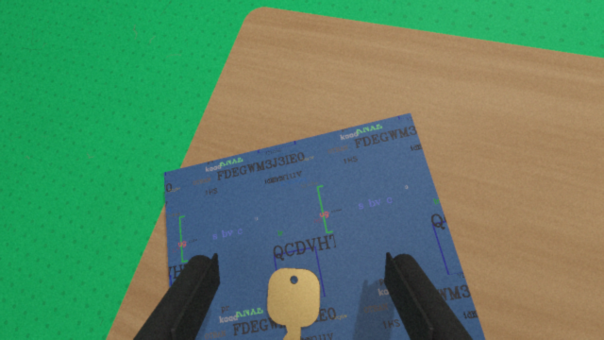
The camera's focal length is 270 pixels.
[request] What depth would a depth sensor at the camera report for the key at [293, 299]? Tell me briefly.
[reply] 12.9 cm or so.
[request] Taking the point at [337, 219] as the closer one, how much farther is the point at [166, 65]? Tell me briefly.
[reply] That's about 6.2 cm.
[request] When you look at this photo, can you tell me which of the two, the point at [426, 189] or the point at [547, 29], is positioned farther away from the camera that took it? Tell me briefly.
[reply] The point at [547, 29] sits farther back.
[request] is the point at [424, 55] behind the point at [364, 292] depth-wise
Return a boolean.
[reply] True
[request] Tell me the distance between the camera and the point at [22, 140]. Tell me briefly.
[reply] 20.5 cm or so.
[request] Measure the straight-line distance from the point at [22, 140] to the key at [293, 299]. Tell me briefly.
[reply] It's about 23.4 cm.
